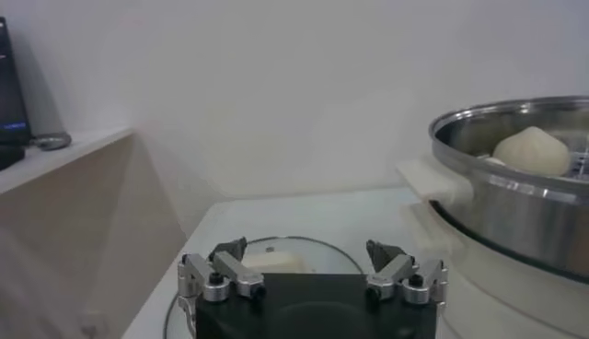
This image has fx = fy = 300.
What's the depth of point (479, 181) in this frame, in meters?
0.24 m
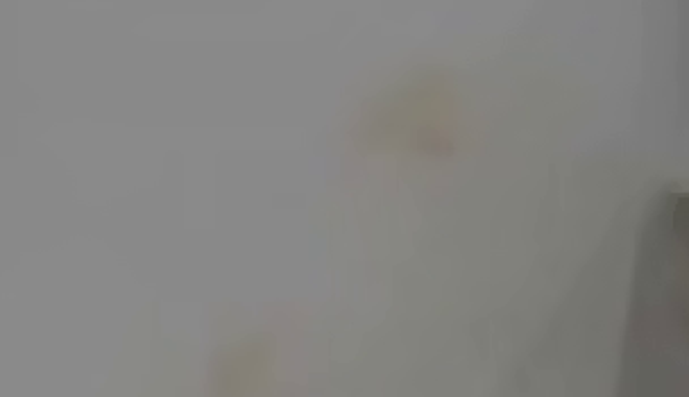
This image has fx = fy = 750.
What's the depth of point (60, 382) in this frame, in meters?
0.55 m
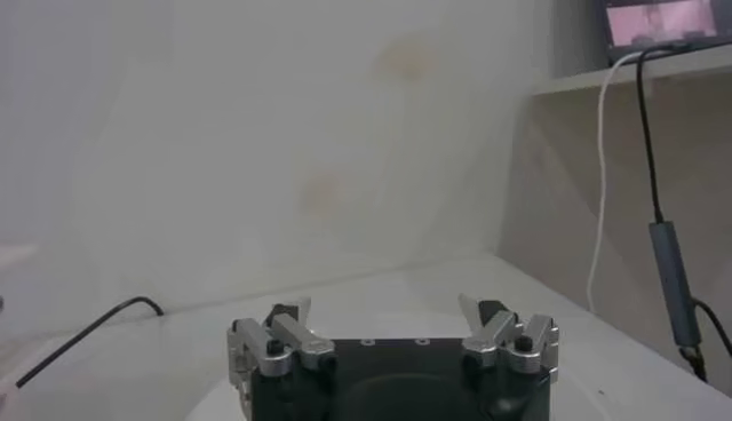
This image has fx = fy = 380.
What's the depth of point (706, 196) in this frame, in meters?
0.70 m
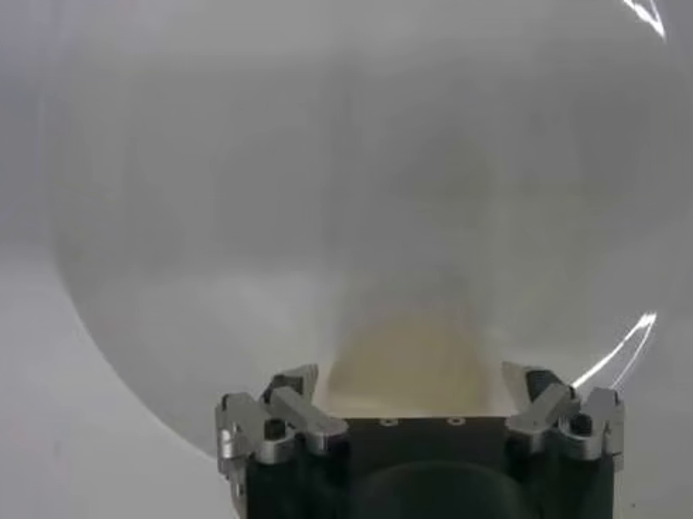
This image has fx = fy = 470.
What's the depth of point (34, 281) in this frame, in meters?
0.25 m
